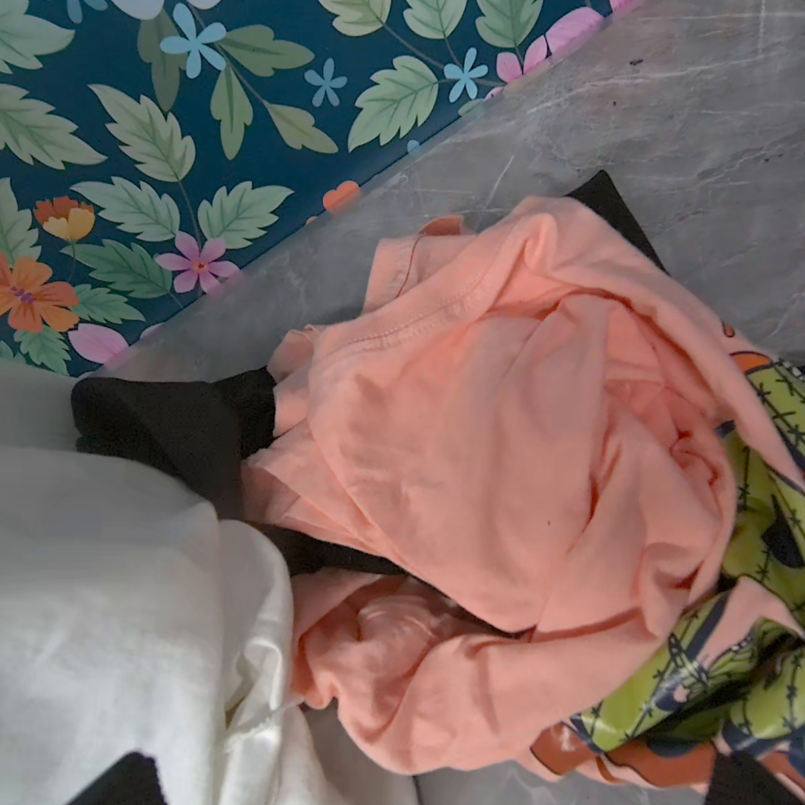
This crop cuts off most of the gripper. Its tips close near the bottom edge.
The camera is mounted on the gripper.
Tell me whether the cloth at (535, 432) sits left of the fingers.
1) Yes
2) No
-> 2) No
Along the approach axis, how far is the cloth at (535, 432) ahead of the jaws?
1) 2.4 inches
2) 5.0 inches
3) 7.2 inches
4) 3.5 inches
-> 2) 5.0 inches
